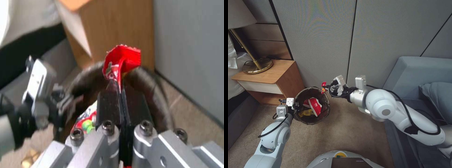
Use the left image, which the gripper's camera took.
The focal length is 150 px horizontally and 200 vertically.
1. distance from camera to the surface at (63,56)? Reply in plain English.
The estimated depth of the surface at (63,56) from the camera is 89.2 cm.
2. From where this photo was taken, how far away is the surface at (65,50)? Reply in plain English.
From the viewpoint of this photo, the surface at (65,50) is 88.9 cm away.
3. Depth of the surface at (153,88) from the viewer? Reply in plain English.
In camera coordinates, the surface at (153,88) has a depth of 35.6 cm.
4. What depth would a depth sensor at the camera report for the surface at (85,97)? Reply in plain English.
The surface at (85,97) appears at a camera distance of 37.9 cm.
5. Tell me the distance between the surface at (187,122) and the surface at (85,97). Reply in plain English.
The surface at (187,122) and the surface at (85,97) sit about 47.6 cm from each other.
